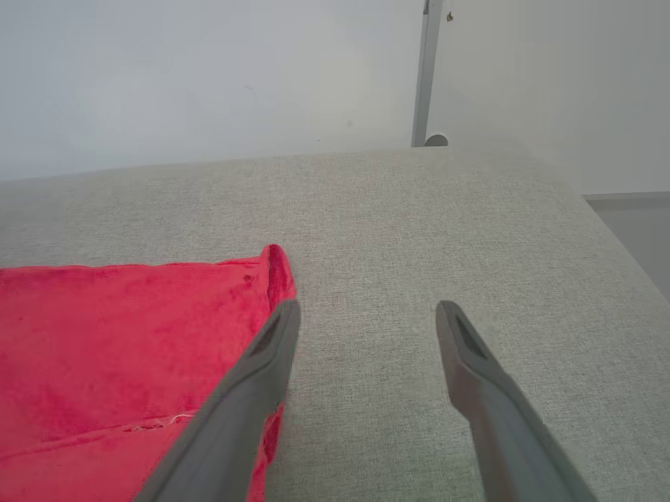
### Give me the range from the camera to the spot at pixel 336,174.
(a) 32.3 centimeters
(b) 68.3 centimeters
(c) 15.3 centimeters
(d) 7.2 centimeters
(a) 32.3 centimeters

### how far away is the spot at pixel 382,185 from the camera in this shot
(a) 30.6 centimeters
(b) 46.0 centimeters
(a) 30.6 centimeters

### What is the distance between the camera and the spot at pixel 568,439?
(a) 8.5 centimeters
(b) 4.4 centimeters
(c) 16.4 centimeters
(c) 16.4 centimeters

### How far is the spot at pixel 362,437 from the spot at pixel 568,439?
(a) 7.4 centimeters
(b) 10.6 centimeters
(b) 10.6 centimeters

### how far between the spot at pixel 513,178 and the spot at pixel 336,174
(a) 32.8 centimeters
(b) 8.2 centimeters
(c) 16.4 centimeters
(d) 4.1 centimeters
(c) 16.4 centimeters

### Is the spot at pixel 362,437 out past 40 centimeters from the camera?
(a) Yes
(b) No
(b) No

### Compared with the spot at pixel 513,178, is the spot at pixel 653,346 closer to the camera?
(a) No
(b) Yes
(b) Yes

